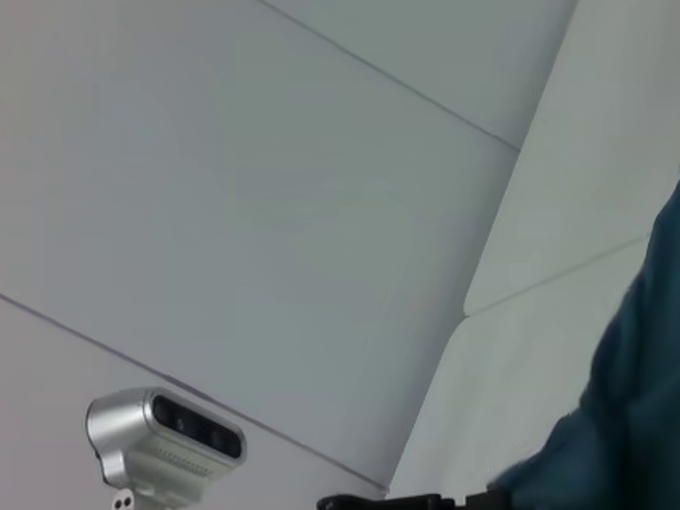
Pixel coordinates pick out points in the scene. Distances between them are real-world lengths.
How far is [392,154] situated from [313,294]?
179 millimetres

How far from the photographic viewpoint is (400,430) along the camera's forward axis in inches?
38.96

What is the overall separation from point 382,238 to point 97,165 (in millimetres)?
300

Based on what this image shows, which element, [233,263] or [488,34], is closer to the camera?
[233,263]

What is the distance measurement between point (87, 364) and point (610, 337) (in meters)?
0.50

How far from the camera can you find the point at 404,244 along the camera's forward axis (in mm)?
1030

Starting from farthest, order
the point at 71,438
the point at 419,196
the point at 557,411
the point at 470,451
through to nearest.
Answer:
the point at 419,196, the point at 71,438, the point at 470,451, the point at 557,411

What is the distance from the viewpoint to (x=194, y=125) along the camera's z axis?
98.1 cm

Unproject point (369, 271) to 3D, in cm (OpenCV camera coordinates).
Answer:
(3.1, 1.8, 101.2)

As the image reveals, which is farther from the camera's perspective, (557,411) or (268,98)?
(268,98)

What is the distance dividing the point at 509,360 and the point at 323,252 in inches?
10.59

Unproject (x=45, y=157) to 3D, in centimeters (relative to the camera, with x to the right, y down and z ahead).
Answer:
(-28.0, -9.3, 92.9)

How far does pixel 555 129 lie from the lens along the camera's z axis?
3.202 ft

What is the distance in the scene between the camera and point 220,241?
96.8cm

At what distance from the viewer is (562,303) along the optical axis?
75.3cm

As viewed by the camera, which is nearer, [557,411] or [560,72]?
[557,411]

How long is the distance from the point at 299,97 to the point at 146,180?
0.19 metres

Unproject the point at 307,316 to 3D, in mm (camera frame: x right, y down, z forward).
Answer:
(-33, 62, 982)

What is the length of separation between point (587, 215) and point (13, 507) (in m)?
0.56

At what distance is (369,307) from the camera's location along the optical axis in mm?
1005

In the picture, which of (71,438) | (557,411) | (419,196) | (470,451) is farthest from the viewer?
(419,196)

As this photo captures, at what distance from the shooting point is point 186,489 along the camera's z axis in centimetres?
52.0

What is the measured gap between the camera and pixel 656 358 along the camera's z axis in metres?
0.58
